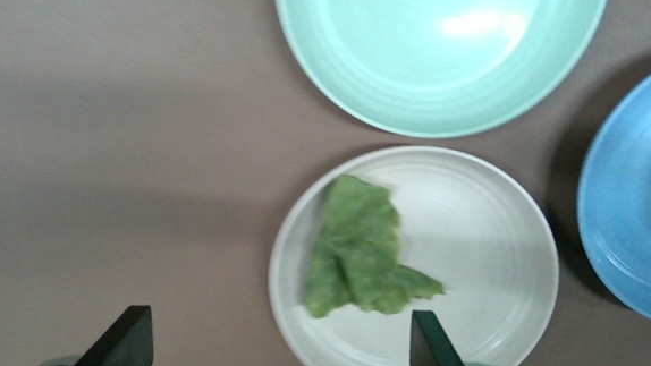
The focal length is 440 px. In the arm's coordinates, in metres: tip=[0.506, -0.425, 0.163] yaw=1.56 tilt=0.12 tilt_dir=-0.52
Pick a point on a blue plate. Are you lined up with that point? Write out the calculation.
Blue plate: at (625, 176)
Spot straight below the gripper: (306, 216)
Gap right in the image ≈ 0.215 m
Gap up in the image ≈ 0.025 m
Image right, in the arm's axes = (cos(yaw), sin(yaw)) = (cos(1.56), sin(1.56)) = (0.011, 1.000)
Image up, in the arm's axes = (-sin(yaw), cos(yaw)) = (-1.000, 0.011)
Move = gap right · image right + gap up · image up = 0.215 · (0.011, 1.000) + 0.025 · (-1.000, 0.011) = (-0.023, 0.215) m
New position = tip + move = (0.506, -0.425) + (-0.023, 0.215) = (0.483, -0.210) m
Distance to move = √((-0.023)² + 0.215²) = 0.216 m
Lined up (within 0.02 m)? 0.216 ≥ 0.02, so no
